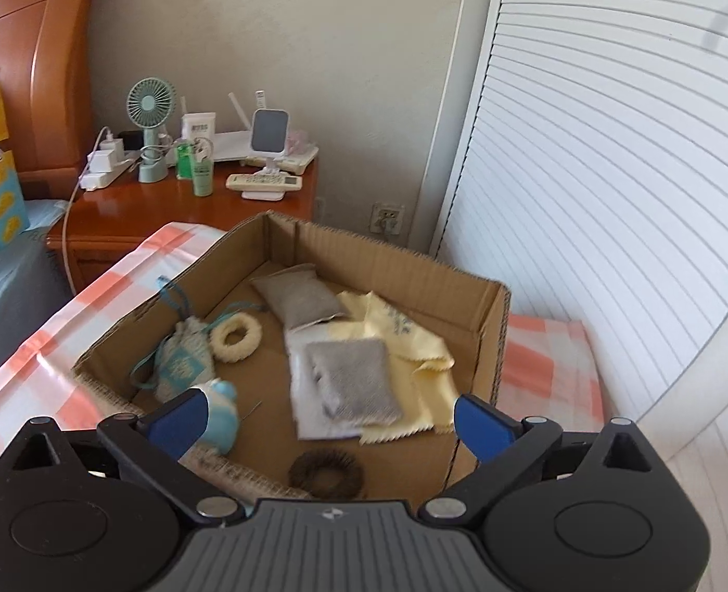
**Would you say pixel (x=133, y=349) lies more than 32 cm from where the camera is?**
nope

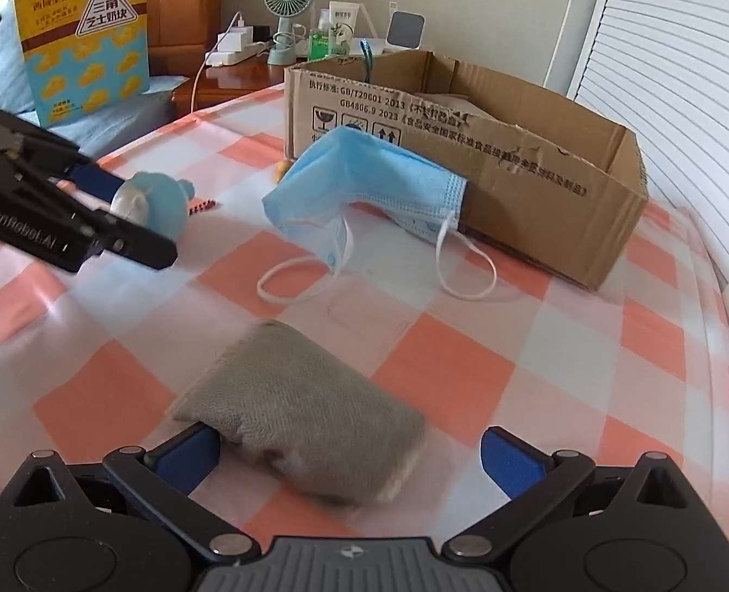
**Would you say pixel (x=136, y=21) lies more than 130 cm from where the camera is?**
nope

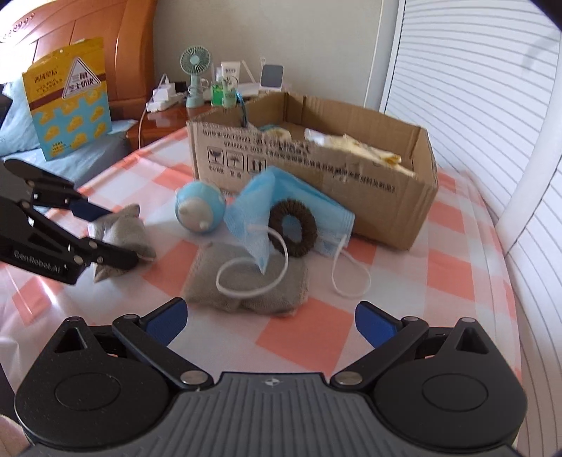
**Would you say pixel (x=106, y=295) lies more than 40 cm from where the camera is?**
nope

